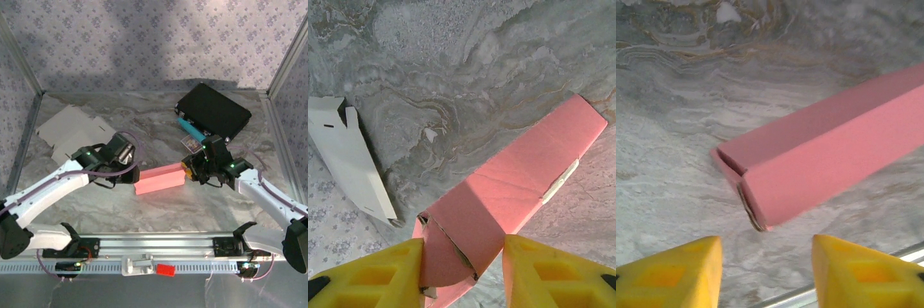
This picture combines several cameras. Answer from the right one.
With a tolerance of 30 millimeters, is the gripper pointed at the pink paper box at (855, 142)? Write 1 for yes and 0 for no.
0

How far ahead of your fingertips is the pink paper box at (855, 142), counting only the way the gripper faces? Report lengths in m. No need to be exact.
roughly 0.04 meters

